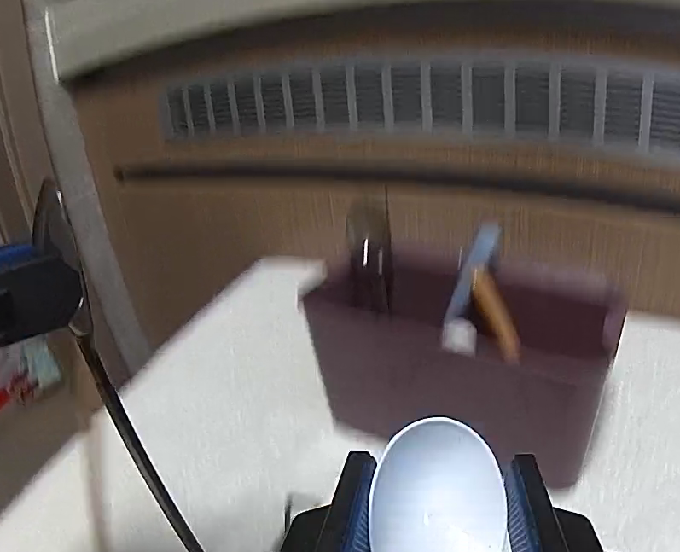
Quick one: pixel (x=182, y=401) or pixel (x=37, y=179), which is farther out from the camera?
pixel (x=37, y=179)

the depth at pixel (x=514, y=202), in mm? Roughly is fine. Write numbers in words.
four hundred thirty-nine millimetres

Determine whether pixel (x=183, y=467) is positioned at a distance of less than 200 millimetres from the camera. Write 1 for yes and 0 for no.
0

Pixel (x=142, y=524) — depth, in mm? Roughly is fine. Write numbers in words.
three hundred six millimetres

